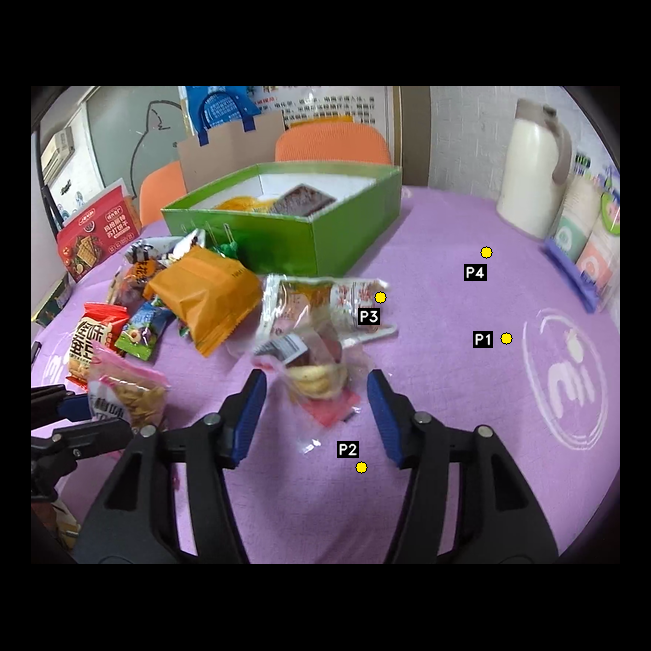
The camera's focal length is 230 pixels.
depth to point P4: 20.5 cm.
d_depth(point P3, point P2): 7.8 cm.
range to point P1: 13.0 cm.
